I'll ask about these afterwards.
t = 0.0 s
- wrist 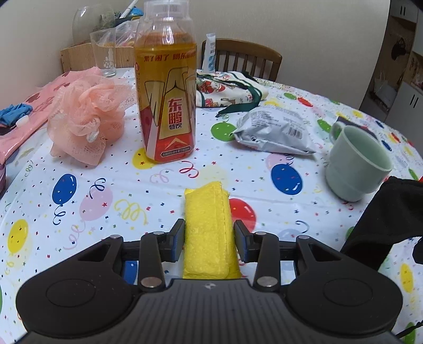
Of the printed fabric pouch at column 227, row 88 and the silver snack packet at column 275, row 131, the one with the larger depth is the printed fabric pouch.
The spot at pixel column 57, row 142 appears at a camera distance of 18.8 cm.
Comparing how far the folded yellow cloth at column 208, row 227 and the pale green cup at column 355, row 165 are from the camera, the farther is the pale green cup.
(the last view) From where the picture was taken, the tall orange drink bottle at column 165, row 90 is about 16.8 cm away.
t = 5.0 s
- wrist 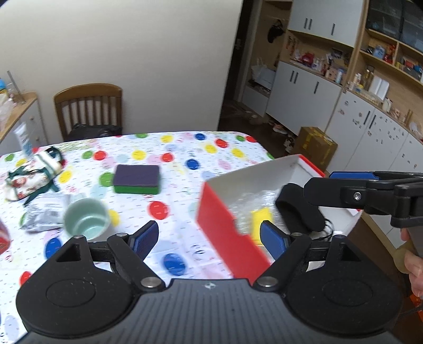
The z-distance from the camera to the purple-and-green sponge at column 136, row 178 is 39.6 cm.
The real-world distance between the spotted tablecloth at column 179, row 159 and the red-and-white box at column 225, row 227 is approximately 28.0 cm.
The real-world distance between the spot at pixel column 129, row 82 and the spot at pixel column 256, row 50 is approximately 230.2 cm.
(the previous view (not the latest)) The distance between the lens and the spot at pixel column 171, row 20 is 13.2 cm.
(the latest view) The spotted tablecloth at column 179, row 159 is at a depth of 51.4 cm.
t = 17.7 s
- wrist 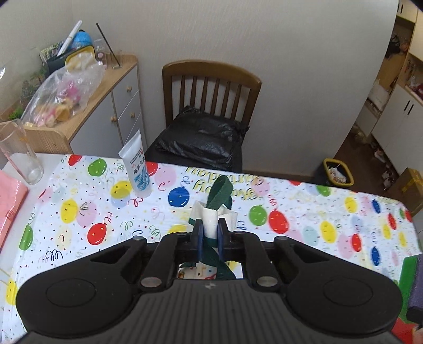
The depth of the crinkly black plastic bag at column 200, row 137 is 80.5 cm.
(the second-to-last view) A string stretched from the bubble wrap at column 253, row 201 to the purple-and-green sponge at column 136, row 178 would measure 25.9 cm.
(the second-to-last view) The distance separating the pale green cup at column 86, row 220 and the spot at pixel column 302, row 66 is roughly 250.3 cm.
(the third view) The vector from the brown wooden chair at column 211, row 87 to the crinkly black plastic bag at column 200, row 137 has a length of 26.0 cm.
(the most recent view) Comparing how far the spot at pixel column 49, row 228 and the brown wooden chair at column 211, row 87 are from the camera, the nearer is the spot at pixel column 49, row 228.
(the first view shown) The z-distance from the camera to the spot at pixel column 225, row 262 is 10.9 cm.
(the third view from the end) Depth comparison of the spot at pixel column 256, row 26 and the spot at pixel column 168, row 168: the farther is the spot at pixel column 256, row 26.
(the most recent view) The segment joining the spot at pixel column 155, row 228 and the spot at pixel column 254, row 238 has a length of 23.6 cm.
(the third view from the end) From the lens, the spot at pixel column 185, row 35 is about 14.6 cm away.
